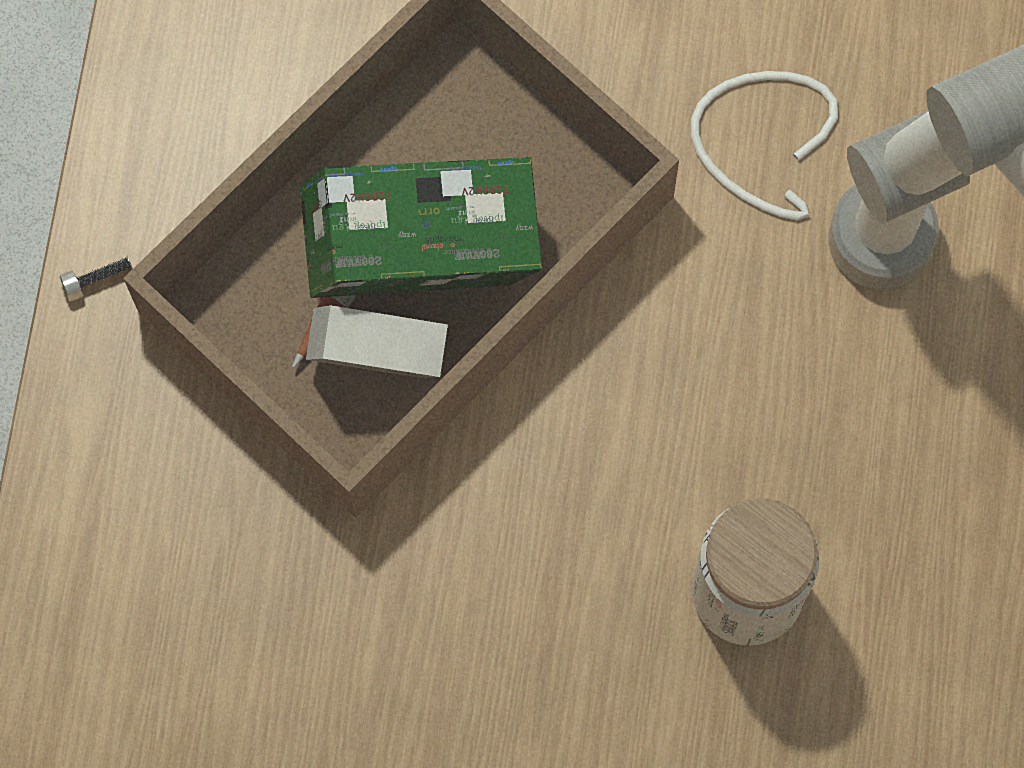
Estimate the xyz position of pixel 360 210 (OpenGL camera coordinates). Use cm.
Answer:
(-9.4, 10.8, -185.8)

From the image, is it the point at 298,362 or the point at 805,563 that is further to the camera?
the point at 298,362

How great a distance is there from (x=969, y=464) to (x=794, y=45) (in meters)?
0.31

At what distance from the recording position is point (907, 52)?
200.1cm

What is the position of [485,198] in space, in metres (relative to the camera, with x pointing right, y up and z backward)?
(-0.017, 0.117, -1.881)

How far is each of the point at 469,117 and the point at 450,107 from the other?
15 mm

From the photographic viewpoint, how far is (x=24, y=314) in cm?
279.4

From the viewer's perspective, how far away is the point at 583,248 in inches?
74.32

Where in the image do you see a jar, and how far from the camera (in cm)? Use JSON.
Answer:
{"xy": [755, 571], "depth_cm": 178.2}

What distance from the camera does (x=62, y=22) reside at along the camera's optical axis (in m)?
2.87

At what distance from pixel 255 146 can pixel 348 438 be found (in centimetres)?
21.1

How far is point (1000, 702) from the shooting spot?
1887 mm

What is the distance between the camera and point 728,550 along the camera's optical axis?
178.5 cm

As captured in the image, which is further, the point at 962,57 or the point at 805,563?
the point at 962,57

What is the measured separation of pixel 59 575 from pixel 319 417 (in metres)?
0.20

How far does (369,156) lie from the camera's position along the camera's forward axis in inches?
77.97

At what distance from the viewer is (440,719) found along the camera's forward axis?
1886 millimetres
